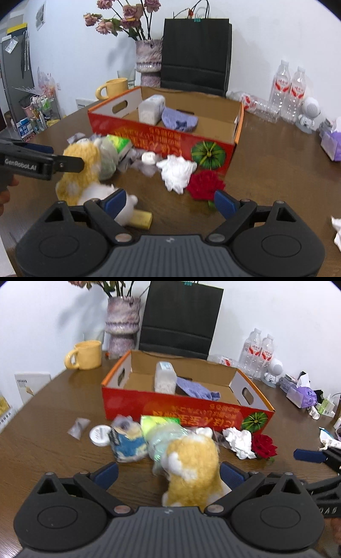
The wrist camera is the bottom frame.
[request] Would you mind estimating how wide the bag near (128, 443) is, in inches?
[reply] Around 2.1 inches, I'd say.
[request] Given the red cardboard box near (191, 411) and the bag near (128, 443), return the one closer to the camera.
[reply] Going with the bag.
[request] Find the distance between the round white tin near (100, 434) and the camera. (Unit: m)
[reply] Somewhere near 0.241 meters.
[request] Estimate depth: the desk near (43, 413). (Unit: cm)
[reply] Estimated at 26.5 centimeters.
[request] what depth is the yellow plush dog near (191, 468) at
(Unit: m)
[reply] Approximately 0.129 meters.
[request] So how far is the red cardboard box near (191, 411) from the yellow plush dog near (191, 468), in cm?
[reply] Approximately 15.1 centimeters.
